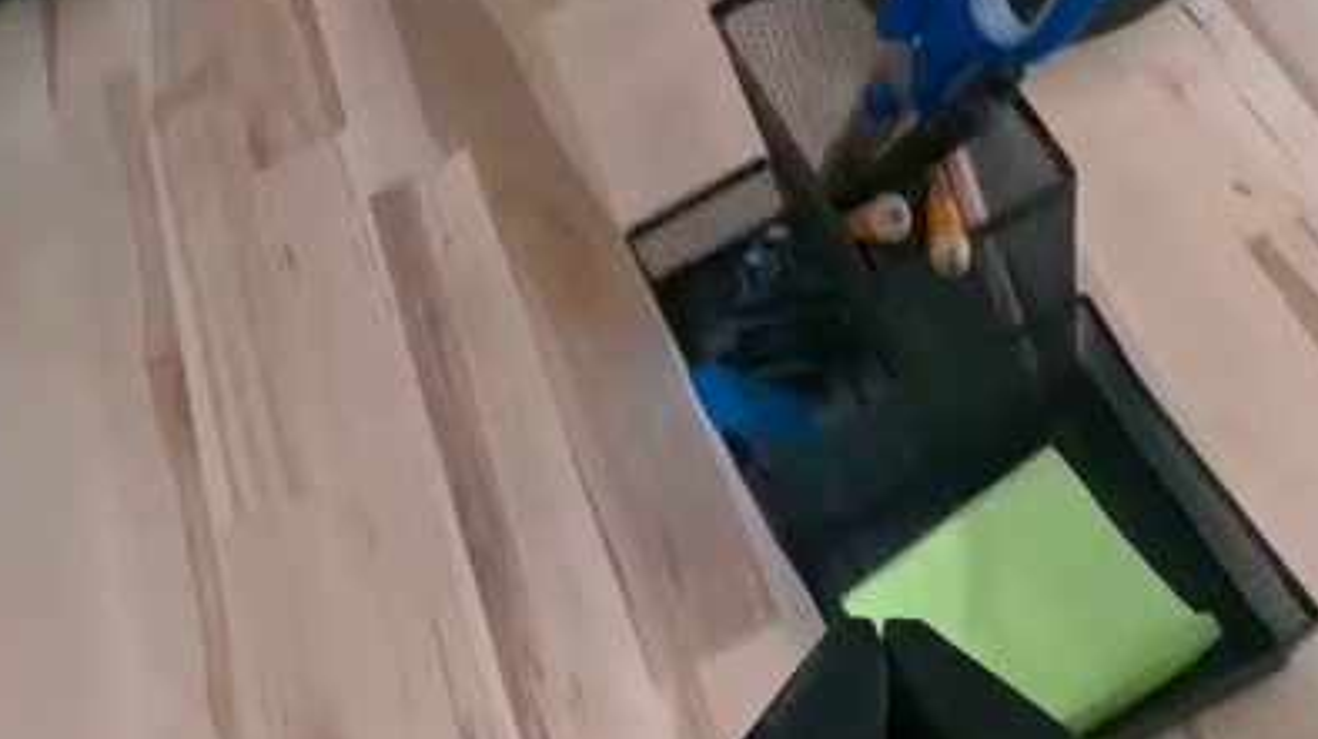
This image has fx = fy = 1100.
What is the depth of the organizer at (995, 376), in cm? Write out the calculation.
Actual size ≈ 9.8 cm
Edges: (745, 475), (1075, 291)
Size in pixels = √((1075 - 745)² + (475 - 291)²) = 378 px
Depth = focal length · actual size / size in pixels = 1100 · 9.8 / 378 = 28.5 cm
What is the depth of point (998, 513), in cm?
30.8
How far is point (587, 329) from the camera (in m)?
0.38
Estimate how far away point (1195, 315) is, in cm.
33.0
